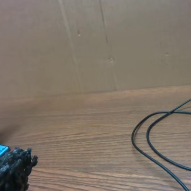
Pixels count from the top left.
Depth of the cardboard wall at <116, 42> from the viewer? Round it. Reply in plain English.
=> From where the picture was taken, the cardboard wall at <116, 42> is about 59 centimetres away.
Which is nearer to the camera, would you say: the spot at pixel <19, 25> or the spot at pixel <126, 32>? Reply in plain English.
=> Of the spot at pixel <126, 32> and the spot at pixel <19, 25>, the one nearer the lens is the spot at pixel <126, 32>.
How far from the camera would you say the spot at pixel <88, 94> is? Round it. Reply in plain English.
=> In camera coordinates, the spot at pixel <88, 94> has a depth of 69 centimetres.
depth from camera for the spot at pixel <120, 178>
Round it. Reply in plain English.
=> In this image, the depth of the spot at pixel <120, 178> is roughly 30 centimetres.
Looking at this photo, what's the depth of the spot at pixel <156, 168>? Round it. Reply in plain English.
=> The spot at pixel <156, 168> lies at roughly 30 centimetres from the camera.
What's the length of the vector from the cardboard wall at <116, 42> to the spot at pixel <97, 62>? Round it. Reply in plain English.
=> From the cardboard wall at <116, 42> to the spot at pixel <97, 62> it is 10 centimetres.
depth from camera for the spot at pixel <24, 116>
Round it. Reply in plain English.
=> The spot at pixel <24, 116> sits 64 centimetres from the camera.
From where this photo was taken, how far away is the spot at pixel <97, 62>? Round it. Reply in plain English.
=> In this image, the depth of the spot at pixel <97, 62> is roughly 64 centimetres.
